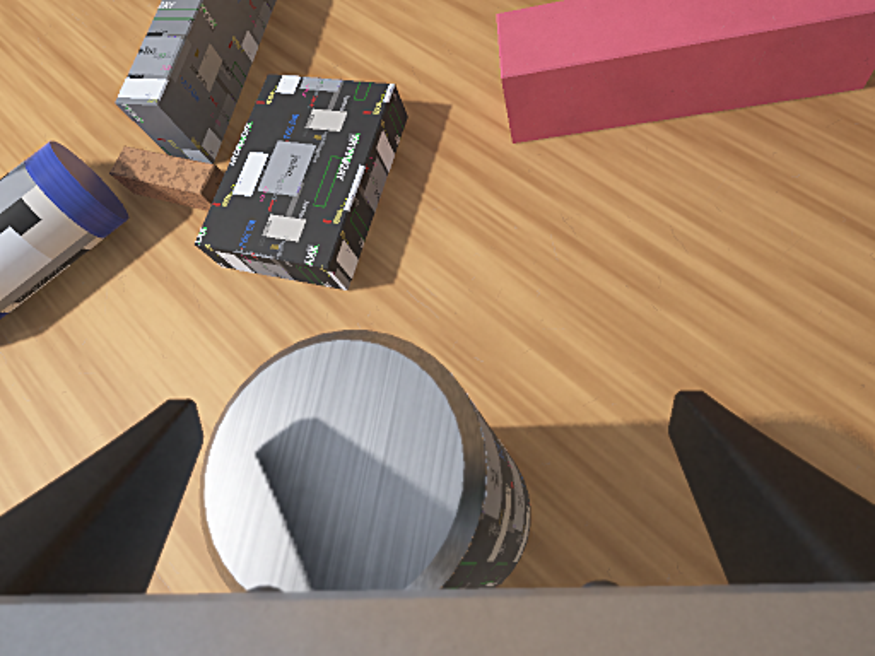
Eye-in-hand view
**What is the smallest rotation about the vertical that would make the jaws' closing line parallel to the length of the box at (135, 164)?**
21°

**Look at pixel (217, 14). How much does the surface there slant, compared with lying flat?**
90°

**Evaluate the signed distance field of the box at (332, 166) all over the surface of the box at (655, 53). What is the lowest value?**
51 mm

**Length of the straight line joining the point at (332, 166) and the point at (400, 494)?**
194 mm

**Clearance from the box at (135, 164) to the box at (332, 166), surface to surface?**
11 mm

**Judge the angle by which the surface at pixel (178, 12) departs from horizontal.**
0°

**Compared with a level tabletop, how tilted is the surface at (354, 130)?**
0°

